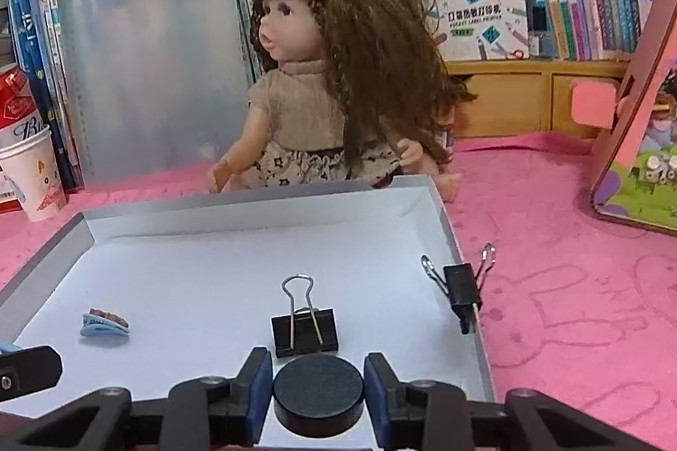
the doll at (x=322, y=79) is the destination; in depth from the camera, the black round puck at (x=319, y=396) goes farther
Looking at the image, the doll at (x=322, y=79) is positioned relative to the black round puck at (x=319, y=396) in this vertical direction: up.
Sliding the doll at (x=322, y=79) over to the shallow white tray at (x=260, y=221) would move it in the image in this vertical direction: down.
With the black round puck at (x=319, y=396) as reference, camera depth of the black binder clip at (x=305, y=327): farther.
the depth move for the black binder clip at (x=305, y=327) to reach the shallow white tray at (x=260, y=221), relative to the camera, is farther
Sliding the black binder clip at (x=305, y=327) over to the shallow white tray at (x=260, y=221) would move it in the image in this vertical direction: up.
